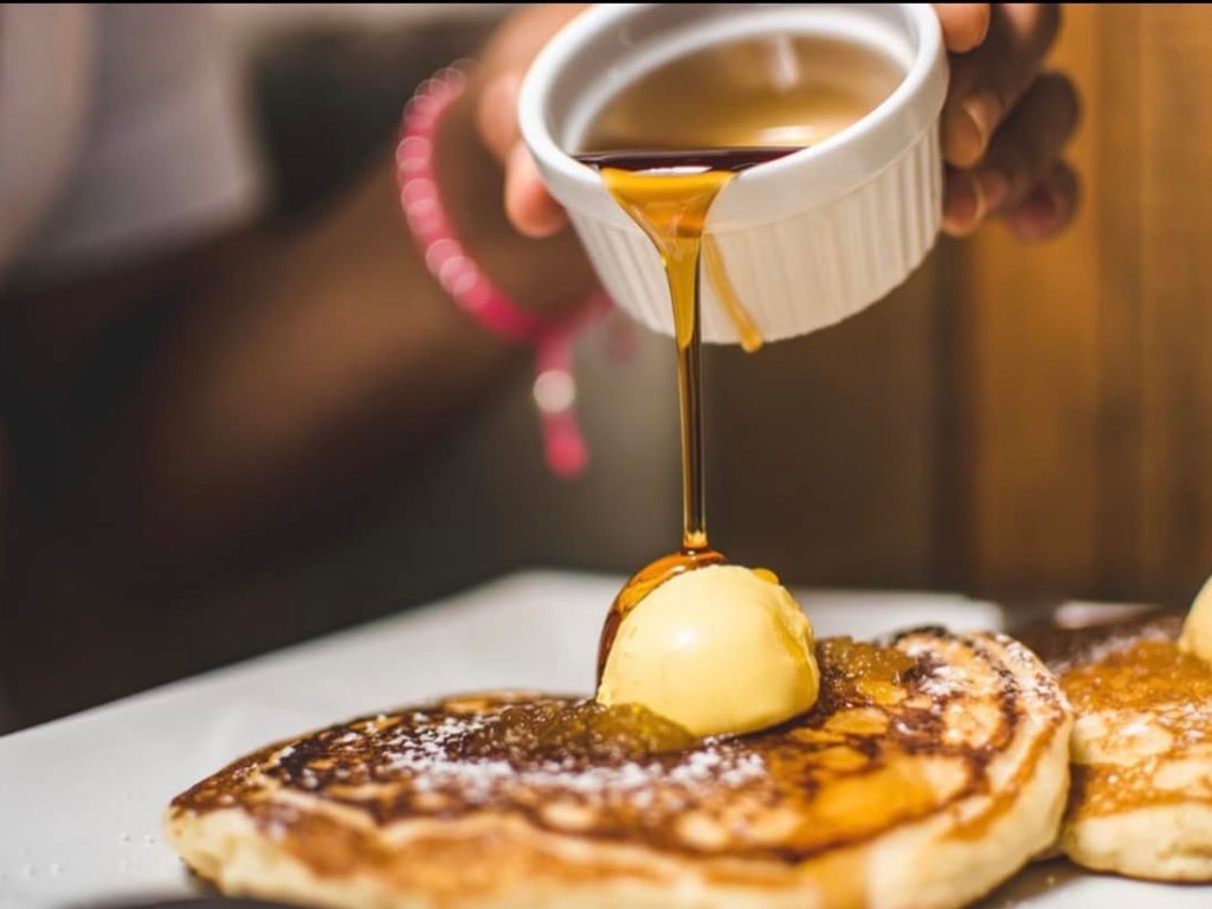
Of the pink beaded bracelet @ (483, 289) and pixel (158, 49), is the latter farther from the camera? yep
Depth to pixel (1029, 149), please. (in cm) 36.0 cm
What's the z-distance of pixel (17, 778) from the camera (cm)? 32.5 cm
